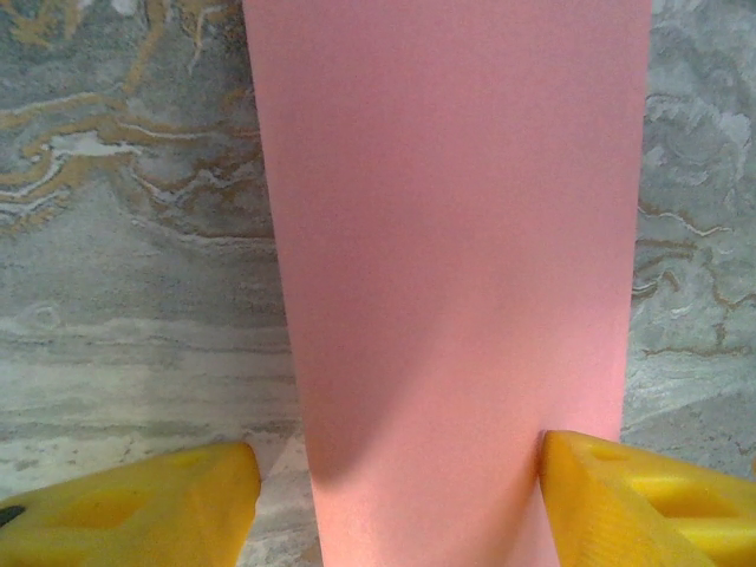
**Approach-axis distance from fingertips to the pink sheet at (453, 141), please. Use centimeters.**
1.7 cm

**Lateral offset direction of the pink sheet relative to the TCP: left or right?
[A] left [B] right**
[B] right

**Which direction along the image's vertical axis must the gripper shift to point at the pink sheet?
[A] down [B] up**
[B] up

